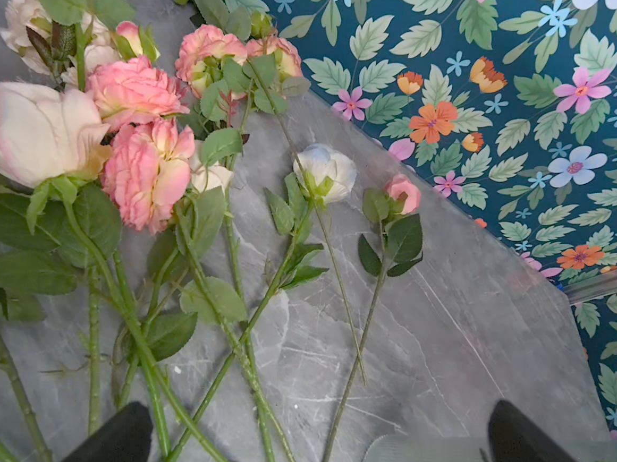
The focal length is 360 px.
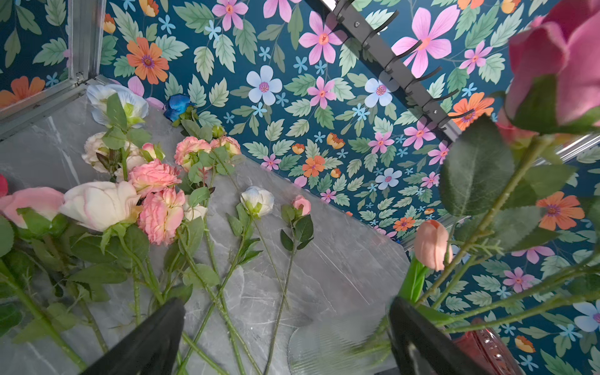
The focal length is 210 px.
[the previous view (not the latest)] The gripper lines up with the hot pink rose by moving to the left.
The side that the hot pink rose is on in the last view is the left.
